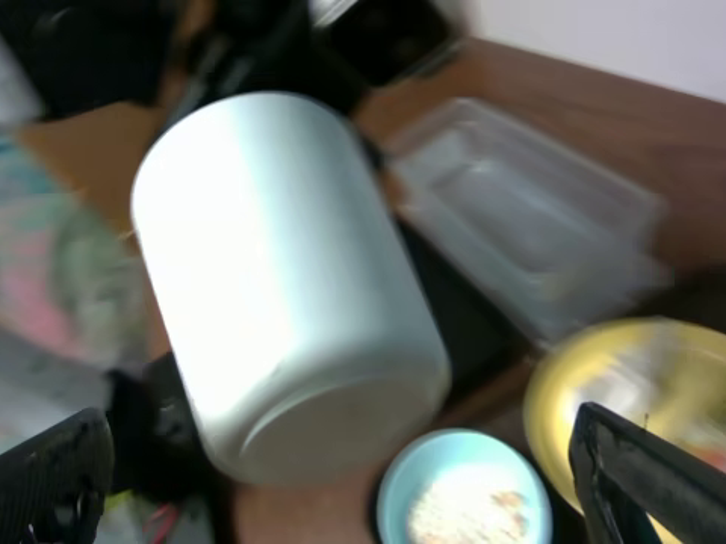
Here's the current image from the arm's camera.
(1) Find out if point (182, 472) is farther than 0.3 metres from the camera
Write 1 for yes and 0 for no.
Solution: 1
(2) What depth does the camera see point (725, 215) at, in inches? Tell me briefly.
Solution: Point (725, 215) has a depth from the camera of 19.7 inches.
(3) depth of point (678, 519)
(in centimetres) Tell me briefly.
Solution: From where the picture was taken, point (678, 519) is about 7.1 centimetres away.
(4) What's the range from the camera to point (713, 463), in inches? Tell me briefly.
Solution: From the viewpoint of this photo, point (713, 463) is 14.1 inches away.
